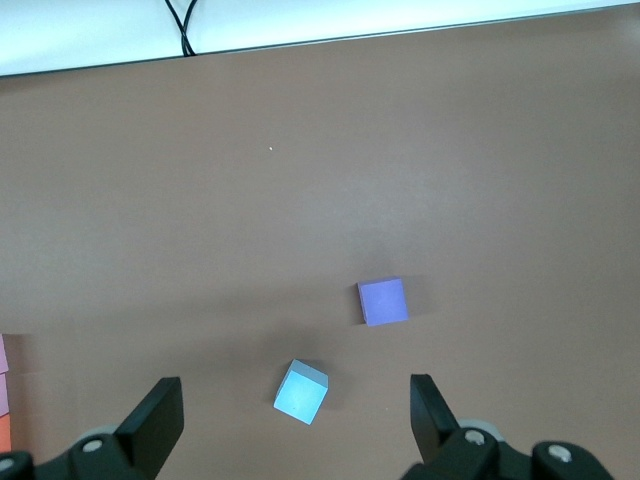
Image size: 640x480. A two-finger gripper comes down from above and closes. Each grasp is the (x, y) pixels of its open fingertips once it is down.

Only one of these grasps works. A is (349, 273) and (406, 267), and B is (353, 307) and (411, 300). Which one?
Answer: B

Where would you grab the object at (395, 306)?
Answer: [[355, 304], [407, 294]]

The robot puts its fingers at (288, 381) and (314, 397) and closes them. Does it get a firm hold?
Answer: No

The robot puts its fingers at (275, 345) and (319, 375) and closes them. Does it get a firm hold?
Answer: No

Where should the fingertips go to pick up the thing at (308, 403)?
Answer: [[277, 376], [325, 401]]

